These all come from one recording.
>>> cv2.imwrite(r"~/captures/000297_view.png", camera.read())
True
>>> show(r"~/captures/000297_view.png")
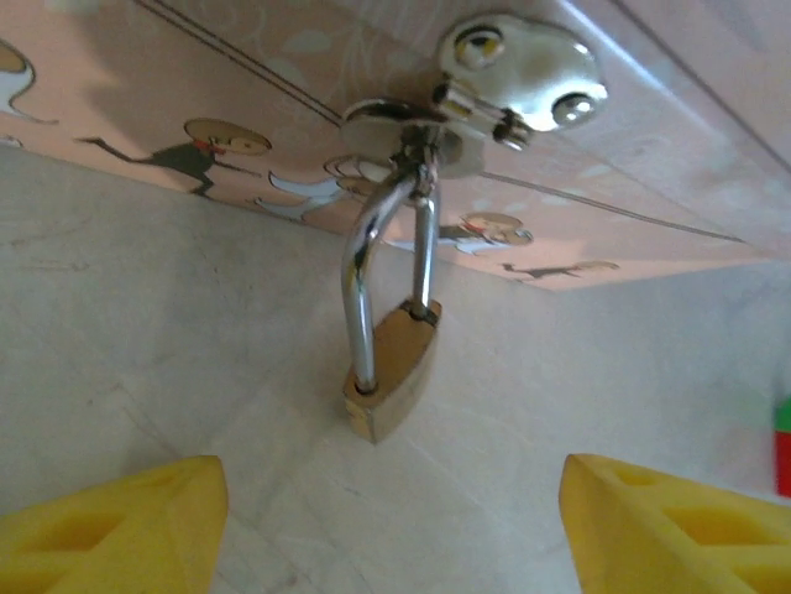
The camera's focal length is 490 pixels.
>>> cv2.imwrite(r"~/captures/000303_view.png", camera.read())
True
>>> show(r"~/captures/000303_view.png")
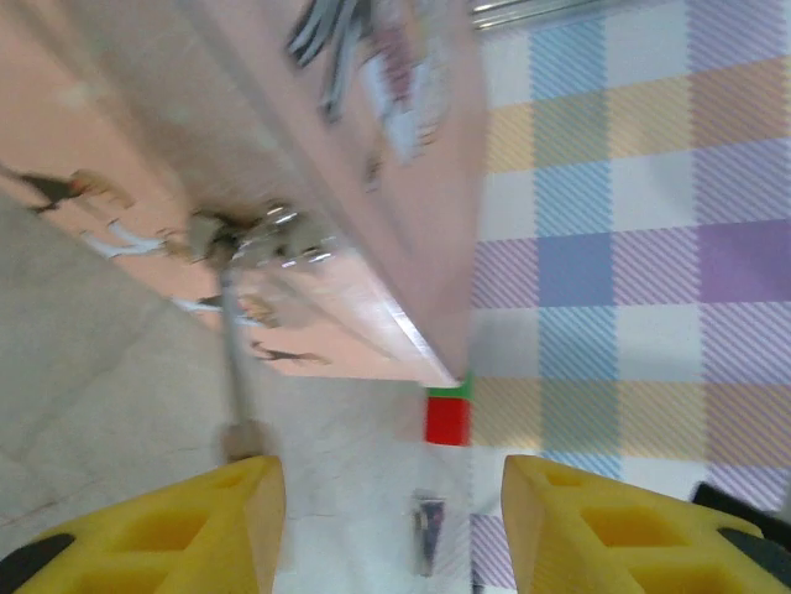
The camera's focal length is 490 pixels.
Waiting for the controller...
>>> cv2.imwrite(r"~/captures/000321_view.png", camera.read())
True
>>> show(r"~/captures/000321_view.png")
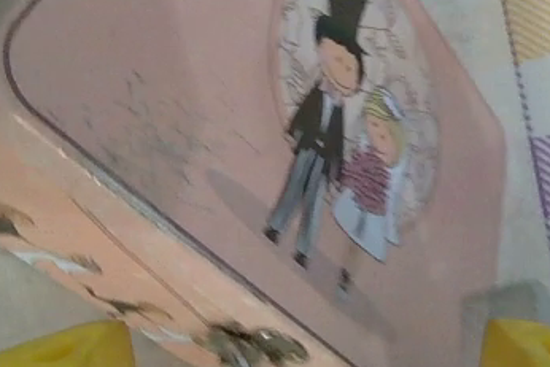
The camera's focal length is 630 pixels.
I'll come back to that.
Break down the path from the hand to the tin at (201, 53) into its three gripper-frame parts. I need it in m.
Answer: 0.03 m to the left, 0.01 m up and 0.10 m forward to reach the tin at (201, 53).
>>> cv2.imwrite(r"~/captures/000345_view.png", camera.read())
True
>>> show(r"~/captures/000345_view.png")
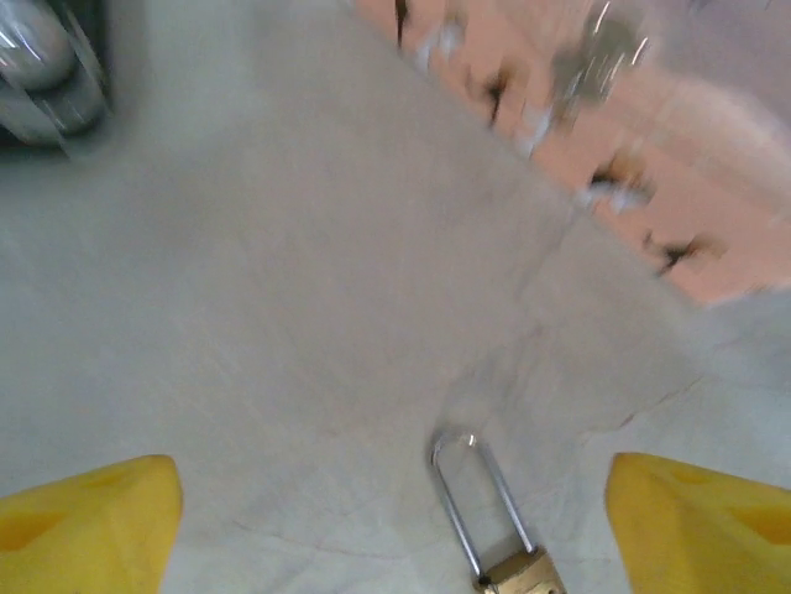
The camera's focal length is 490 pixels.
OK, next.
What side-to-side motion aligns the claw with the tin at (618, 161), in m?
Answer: 0.09 m to the right, more or less.
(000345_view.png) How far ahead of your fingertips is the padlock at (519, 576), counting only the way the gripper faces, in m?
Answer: Looks like 0.05 m.
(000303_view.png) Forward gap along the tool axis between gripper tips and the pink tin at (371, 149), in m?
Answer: About 0.06 m along the axis.
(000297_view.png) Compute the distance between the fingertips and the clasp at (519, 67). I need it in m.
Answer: Close to 0.07 m.
